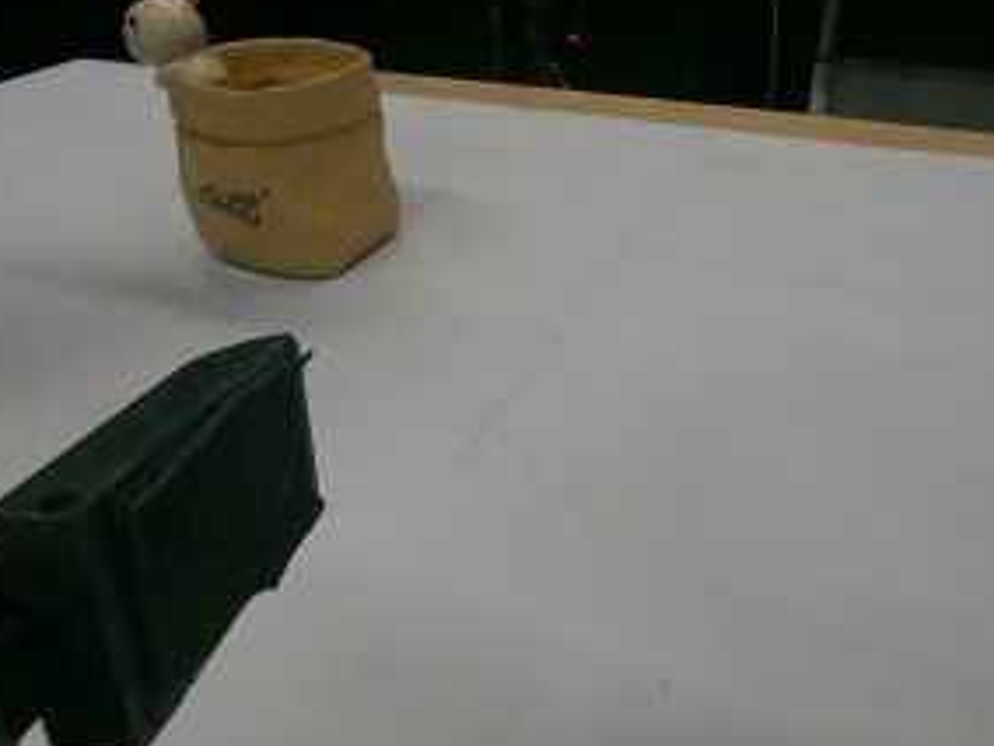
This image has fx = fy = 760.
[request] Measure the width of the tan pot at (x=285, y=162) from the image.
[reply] That'd be about 7.9 centimetres.
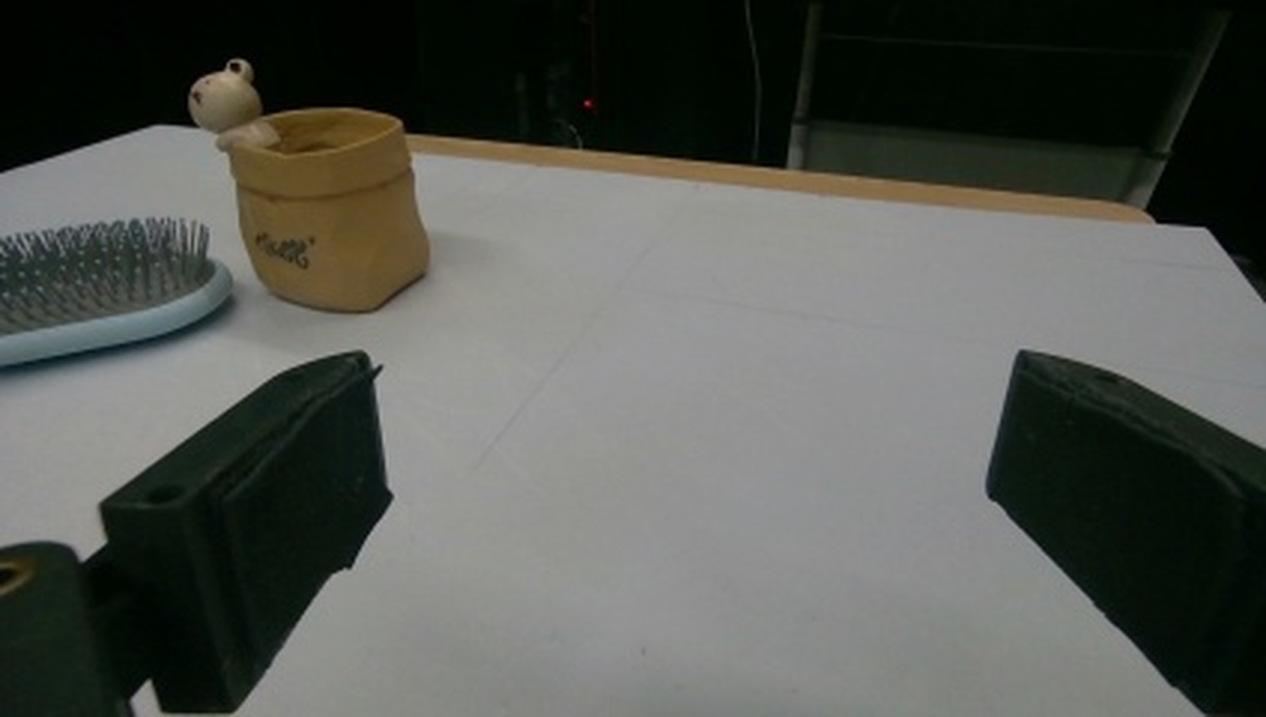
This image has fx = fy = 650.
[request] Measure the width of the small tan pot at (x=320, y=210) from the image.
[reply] That'd be about 7.7 centimetres.
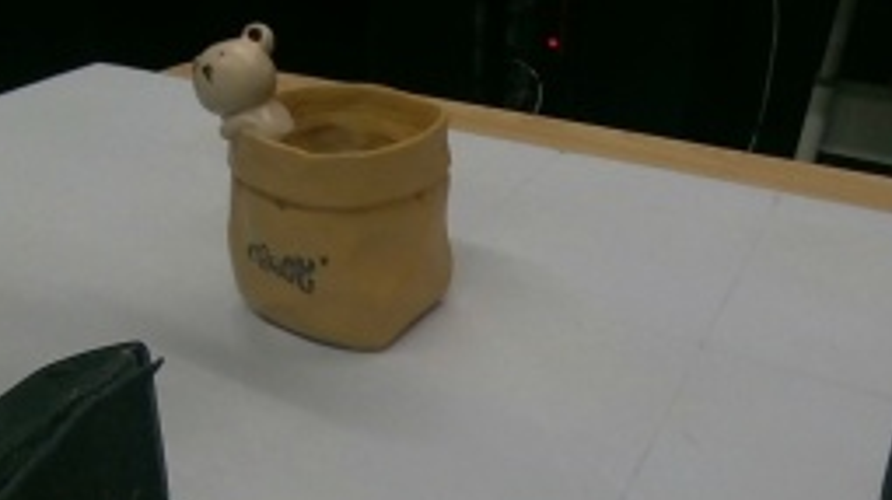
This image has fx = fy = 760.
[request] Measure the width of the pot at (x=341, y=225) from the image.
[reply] That'd be about 7.8 centimetres.
